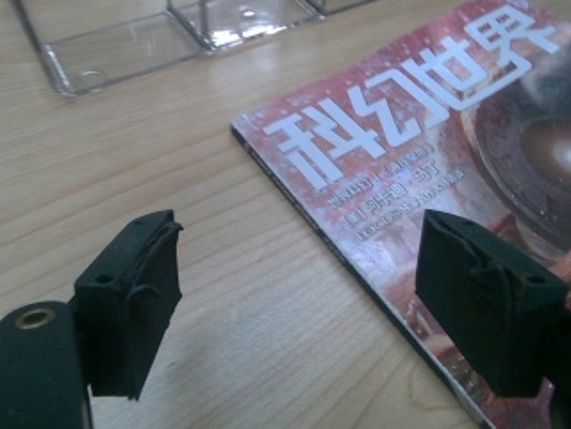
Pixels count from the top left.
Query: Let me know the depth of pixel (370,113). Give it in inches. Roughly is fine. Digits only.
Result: 7
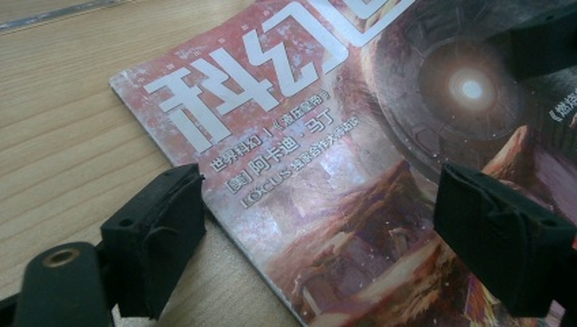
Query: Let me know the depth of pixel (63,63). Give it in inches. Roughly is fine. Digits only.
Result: 5
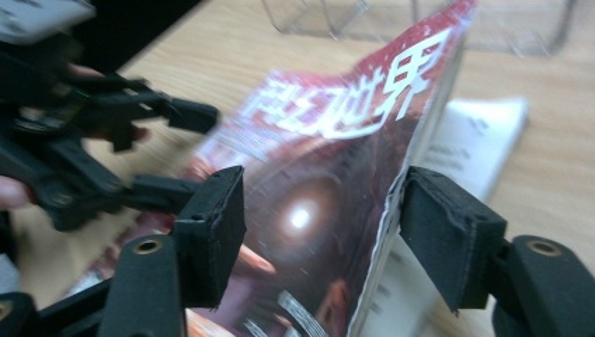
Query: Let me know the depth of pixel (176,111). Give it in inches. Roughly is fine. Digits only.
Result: 9
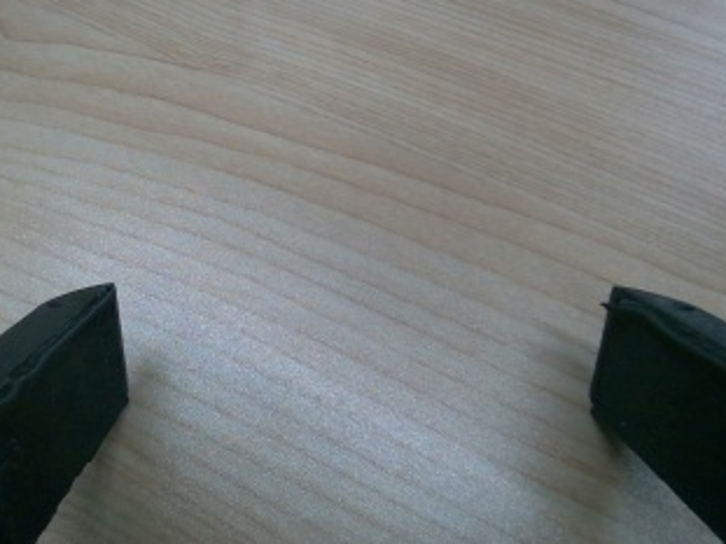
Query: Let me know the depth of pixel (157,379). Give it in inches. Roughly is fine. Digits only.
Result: 4
